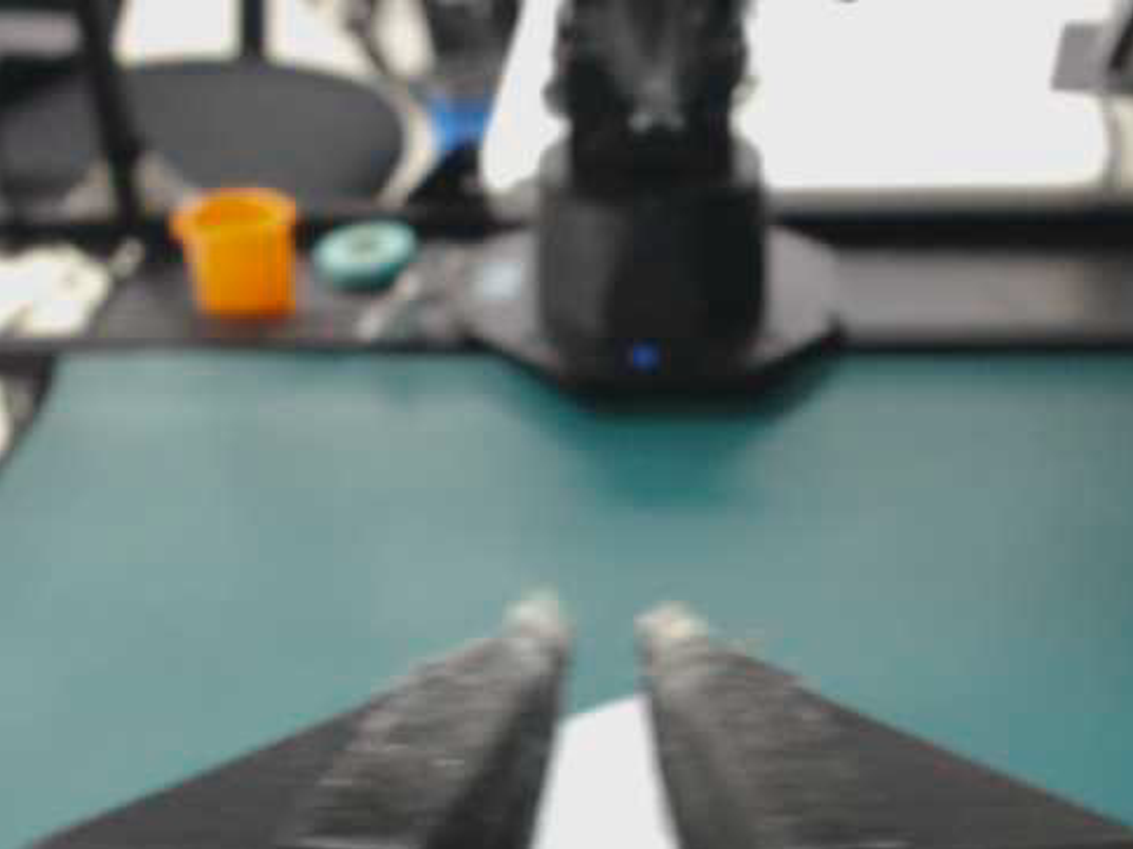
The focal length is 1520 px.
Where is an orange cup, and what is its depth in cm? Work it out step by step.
Pixel: (235, 233)
Edge pixels: (184, 252), (294, 252)
Span in pixels = 294 − 184 = 110 px
Actual span ≈ 6.0 cm
Depth = focal length × actual span / span in pixels = 1520 × 6.0 / 110 = 82.9 cm
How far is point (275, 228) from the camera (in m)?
0.843
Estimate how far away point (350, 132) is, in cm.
183.0
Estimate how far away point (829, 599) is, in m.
0.654
